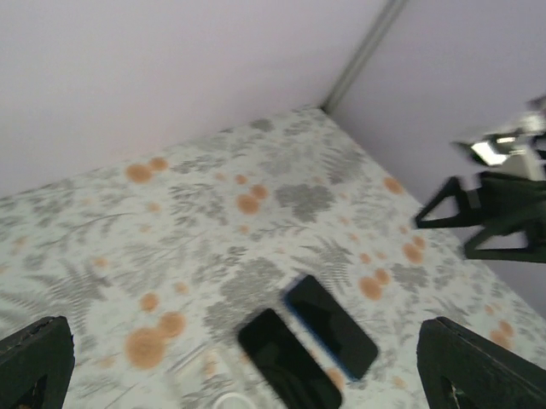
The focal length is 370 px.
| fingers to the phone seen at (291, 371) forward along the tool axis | 25 cm |
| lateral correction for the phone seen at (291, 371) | right |
